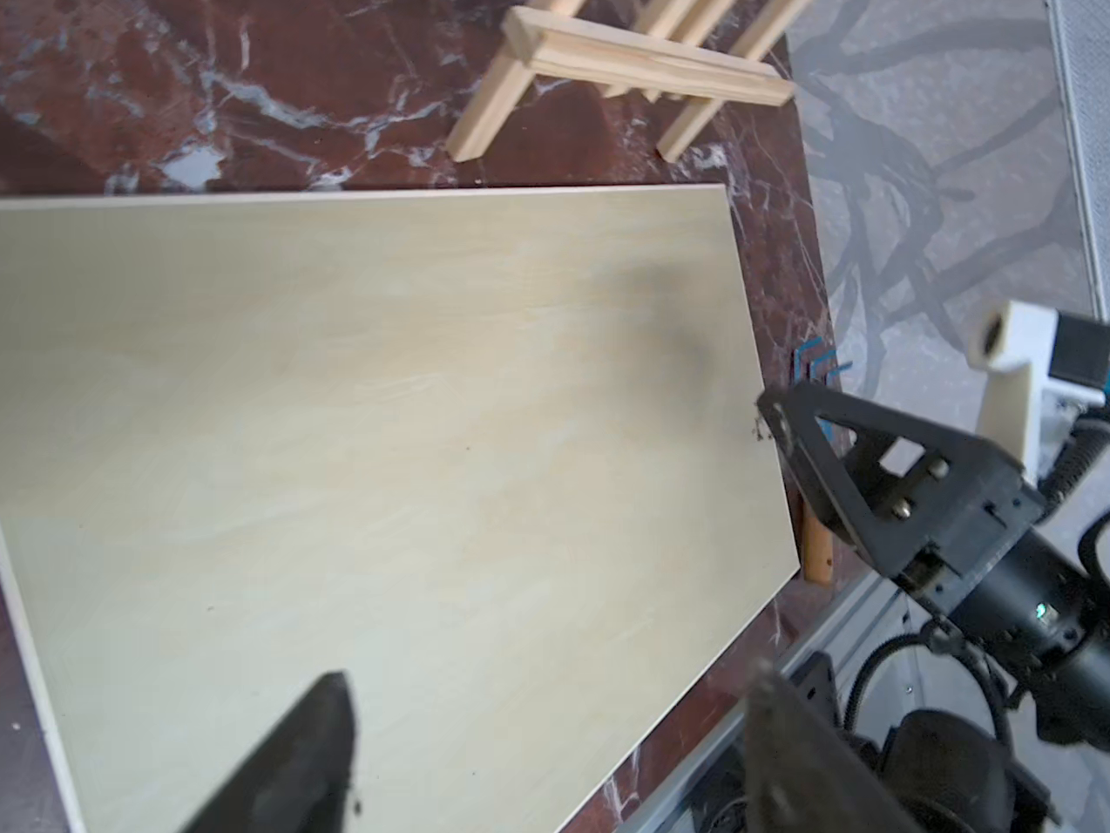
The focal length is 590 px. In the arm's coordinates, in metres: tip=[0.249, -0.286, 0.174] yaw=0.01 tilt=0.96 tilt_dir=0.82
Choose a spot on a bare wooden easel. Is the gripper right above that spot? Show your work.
Bare wooden easel: at (651, 57)
Where the gripper would land: (236, 579)
Gap right in the image ≈ 0.132 m
Gap up in the image ≈ 0.211 m
Image right, in the arm's axes = (cos(yaw), sin(yaw)) = (cos(0.01), sin(0.01)) = (1.000, 0.010)
Image up, in the arm's axes = (-sin(yaw), cos(yaw)) = (-0.010, 1.000)
Move = gap right * image right + gap up * image up = 0.132 * (1.000, 0.010) + 0.211 * (-0.010, 1.000) = (0.130, 0.212) m
Goal = tip + move = (0.249, -0.286) + (0.130, 0.212) = (0.379, -0.074) m
Length of the move = sqrt(0.130^2 + 0.212^2) = 0.249 m
Lined up (within 0.02 m)? 0.249 >= 0.02, so no
